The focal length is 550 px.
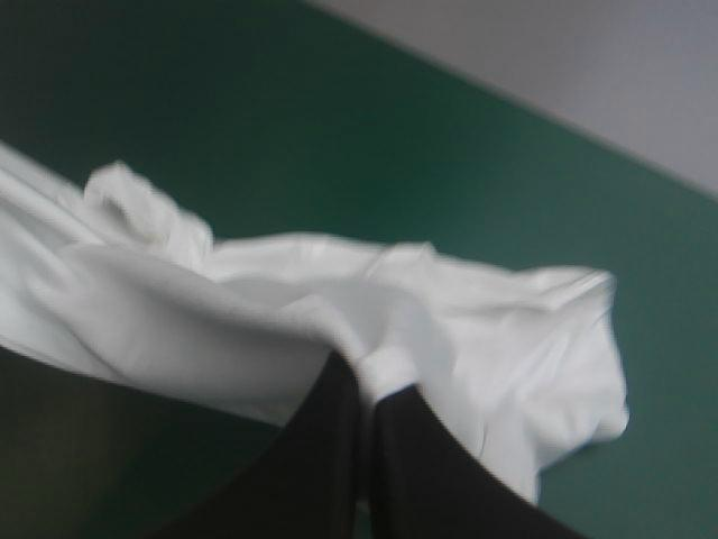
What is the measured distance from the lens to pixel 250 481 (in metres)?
0.07

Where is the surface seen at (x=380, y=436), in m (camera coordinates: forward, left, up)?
(0.088, -0.004, -0.030)

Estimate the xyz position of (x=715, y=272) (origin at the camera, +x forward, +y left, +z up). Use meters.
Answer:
(0.486, -0.310, -0.025)

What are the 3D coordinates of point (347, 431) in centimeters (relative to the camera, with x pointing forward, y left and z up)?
(8.7, 0.2, -2.9)

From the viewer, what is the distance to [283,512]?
0.209 ft

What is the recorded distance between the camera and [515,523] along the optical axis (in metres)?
0.06

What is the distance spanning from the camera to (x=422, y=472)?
0.07m

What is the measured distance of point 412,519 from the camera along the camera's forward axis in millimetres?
63

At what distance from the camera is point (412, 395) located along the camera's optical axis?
0.317ft

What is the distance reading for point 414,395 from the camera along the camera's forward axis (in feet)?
0.32

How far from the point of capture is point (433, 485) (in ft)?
0.23

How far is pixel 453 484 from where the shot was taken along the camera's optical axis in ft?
0.23
